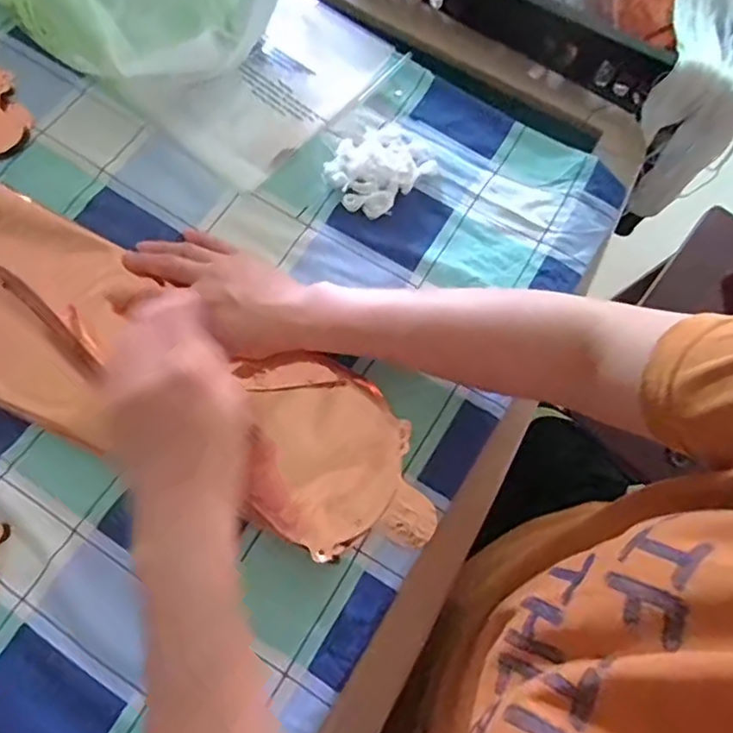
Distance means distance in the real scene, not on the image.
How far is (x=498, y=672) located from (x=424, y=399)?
0.187 m

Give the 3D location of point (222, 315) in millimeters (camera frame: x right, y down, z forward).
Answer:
(-107, -38, 429)

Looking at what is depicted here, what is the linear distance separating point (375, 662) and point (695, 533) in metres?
0.278

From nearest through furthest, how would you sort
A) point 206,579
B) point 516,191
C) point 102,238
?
1. point 206,579
2. point 102,238
3. point 516,191

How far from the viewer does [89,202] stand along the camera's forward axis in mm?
487

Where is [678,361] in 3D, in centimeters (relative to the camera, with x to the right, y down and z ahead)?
(17.3, -0.3, 33.4)

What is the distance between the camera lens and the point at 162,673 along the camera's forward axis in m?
0.296

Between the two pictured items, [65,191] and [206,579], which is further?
[65,191]

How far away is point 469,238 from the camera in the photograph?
20.00 inches

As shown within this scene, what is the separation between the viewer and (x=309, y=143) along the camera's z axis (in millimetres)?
516

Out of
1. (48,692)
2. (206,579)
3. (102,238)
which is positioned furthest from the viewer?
(102,238)

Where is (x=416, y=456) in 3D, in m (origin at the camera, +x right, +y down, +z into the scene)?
(0.037, 0.068, 0.450)

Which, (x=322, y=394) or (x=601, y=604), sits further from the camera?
(x=322, y=394)

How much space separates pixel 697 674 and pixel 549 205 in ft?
1.261

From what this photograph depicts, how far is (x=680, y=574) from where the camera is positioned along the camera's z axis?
287 millimetres

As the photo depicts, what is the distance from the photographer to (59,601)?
40.2cm

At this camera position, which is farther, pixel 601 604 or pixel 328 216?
pixel 328 216

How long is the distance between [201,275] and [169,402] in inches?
7.11

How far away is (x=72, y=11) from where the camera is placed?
0.436 meters

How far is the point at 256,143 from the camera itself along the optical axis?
51.8cm

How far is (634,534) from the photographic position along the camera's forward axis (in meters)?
0.328

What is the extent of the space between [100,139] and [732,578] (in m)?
0.547

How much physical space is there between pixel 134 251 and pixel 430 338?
0.251 m
